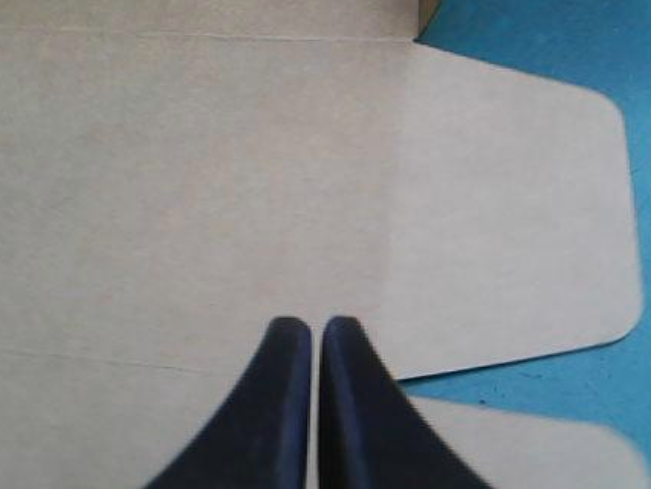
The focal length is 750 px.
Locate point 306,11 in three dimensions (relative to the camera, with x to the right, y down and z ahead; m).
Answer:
(-0.010, -0.124, 0.392)

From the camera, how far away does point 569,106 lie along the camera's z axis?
35.3cm

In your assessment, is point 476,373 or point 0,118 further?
point 0,118

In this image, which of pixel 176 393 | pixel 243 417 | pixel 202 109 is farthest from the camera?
pixel 202 109

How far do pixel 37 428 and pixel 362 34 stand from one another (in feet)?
0.777

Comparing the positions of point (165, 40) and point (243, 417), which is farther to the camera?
point (165, 40)

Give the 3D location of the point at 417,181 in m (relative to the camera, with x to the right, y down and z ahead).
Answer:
(0.041, -0.028, 0.335)

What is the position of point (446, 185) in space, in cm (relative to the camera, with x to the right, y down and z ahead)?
(5.4, -2.6, 33.3)

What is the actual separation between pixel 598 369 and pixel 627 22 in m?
0.188

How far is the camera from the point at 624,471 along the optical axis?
27.2 cm

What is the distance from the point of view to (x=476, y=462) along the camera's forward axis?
275 millimetres

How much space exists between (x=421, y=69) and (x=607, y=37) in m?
0.095

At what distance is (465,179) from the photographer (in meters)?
0.334

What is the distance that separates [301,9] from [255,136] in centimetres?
8.7

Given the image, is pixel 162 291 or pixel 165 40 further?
pixel 165 40

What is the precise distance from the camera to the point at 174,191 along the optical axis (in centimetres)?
33.8

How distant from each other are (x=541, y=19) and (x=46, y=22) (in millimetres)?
262

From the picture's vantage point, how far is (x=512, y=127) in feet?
1.140

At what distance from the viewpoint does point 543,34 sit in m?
0.378

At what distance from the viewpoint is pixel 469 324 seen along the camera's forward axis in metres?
0.300

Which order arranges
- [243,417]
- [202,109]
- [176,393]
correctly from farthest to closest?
[202,109] → [176,393] → [243,417]

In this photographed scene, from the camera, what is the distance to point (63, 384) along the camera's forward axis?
295 millimetres

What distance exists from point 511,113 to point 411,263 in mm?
93
